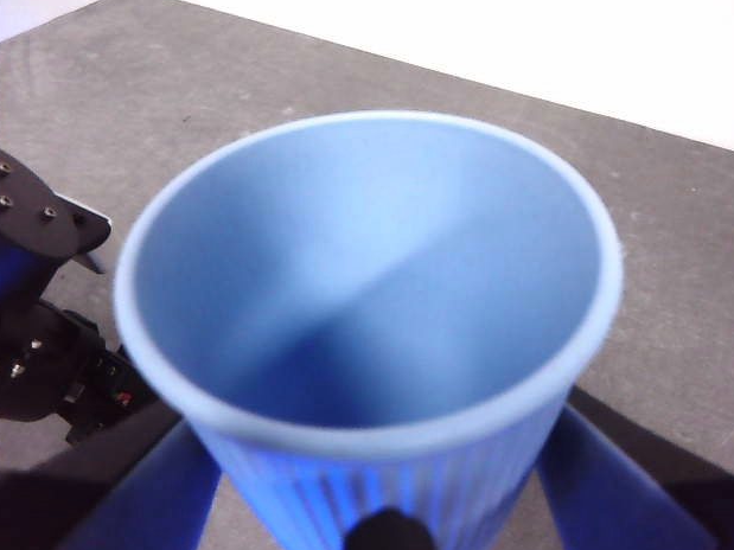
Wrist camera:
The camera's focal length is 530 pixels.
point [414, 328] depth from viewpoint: 13 centimeters.
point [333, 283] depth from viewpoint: 13 centimeters.
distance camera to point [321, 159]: 11 centimeters.
